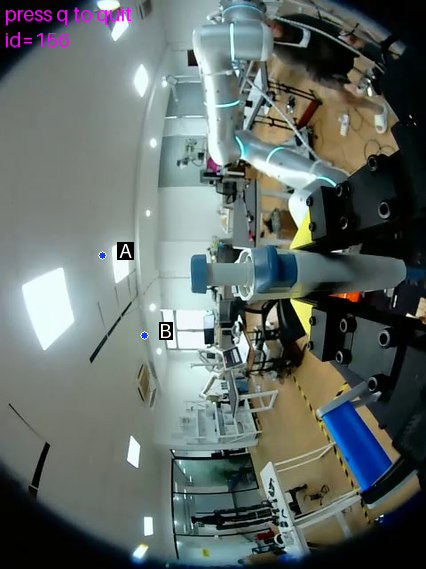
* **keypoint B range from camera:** 13 feet
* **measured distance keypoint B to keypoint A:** 8 feet
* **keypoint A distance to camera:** 7 feet
